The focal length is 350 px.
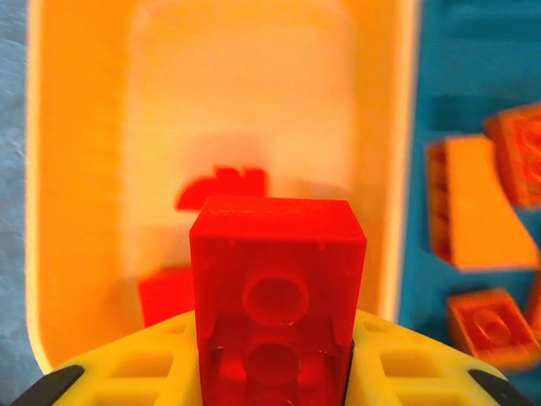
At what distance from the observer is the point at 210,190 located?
0.18 metres

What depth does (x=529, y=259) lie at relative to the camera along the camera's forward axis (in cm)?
16.8

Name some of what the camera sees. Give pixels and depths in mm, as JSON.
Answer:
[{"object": "red brick", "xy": [275, 262], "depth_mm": 62}]

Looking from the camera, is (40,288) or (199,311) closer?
(199,311)

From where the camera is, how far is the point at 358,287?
0.06 m

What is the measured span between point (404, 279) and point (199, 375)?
0.558 ft

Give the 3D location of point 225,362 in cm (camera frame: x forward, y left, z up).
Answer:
(6.8, 0.9, -3.1)

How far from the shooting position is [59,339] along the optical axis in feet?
0.55

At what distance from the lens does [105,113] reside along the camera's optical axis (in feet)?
0.65

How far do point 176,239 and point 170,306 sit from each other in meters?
0.04

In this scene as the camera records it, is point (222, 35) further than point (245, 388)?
Yes

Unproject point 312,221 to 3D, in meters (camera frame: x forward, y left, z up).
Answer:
(0.067, -0.008, -0.003)

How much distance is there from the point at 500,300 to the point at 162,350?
190 millimetres

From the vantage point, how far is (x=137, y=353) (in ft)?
0.22

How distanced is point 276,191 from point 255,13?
0.346 ft

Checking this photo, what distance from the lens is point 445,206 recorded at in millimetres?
184

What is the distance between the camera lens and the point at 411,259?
0.20m
